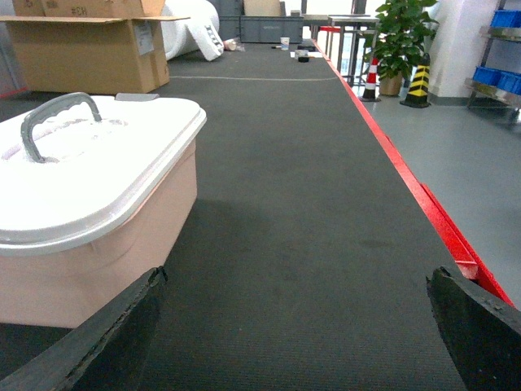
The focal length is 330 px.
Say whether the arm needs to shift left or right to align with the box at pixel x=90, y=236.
left
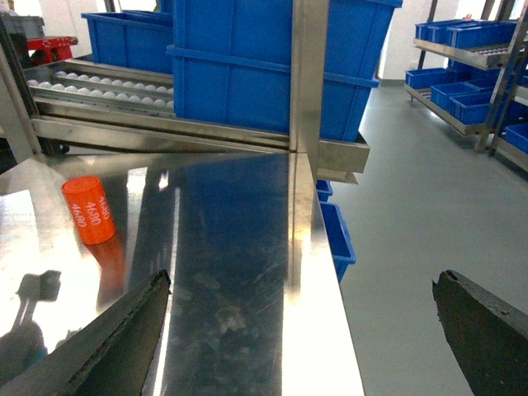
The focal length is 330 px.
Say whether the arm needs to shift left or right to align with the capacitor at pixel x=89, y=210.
left
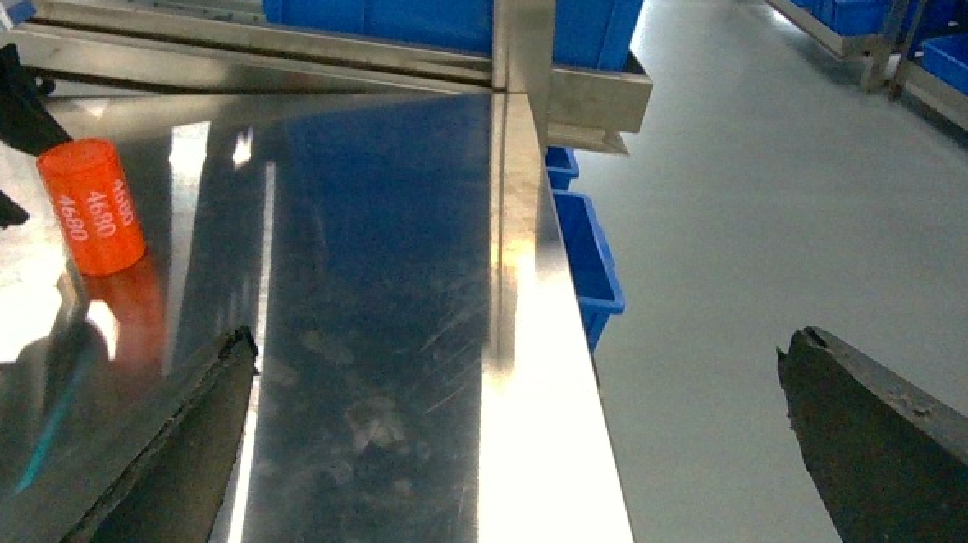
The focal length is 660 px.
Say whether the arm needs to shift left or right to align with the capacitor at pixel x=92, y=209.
left
